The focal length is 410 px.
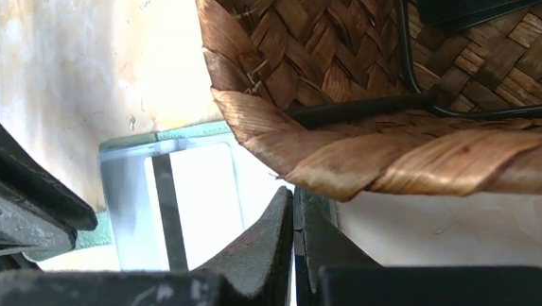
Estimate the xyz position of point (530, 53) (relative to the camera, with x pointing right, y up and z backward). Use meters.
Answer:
(0.066, 0.025, -0.098)

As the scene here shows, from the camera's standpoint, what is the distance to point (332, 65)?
83mm

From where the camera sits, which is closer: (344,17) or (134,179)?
(344,17)

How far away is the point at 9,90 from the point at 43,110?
61mm

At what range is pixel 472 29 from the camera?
10.5 centimetres

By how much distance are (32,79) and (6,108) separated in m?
0.067

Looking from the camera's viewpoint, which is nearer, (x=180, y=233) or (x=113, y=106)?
(x=180, y=233)

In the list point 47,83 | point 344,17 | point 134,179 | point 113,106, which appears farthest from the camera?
point 47,83

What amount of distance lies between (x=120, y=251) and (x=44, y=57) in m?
0.149

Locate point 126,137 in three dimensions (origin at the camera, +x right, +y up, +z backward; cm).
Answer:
(-8.0, 0.9, -23.5)

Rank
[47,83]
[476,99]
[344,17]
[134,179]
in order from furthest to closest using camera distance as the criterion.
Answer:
[47,83], [134,179], [476,99], [344,17]

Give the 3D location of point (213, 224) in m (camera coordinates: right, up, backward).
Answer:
(-0.024, -0.030, -0.177)

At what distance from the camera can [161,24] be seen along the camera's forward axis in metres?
0.200

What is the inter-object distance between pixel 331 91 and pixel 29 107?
311 mm

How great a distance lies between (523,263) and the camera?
10.8 cm

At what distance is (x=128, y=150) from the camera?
22.6 centimetres

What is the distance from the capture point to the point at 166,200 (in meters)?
0.196

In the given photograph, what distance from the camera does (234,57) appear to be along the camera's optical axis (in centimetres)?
5.8

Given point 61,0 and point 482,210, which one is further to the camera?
point 61,0

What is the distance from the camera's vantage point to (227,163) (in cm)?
16.7

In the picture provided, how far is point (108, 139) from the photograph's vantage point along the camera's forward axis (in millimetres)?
250

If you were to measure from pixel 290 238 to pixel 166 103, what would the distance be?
0.418 feet
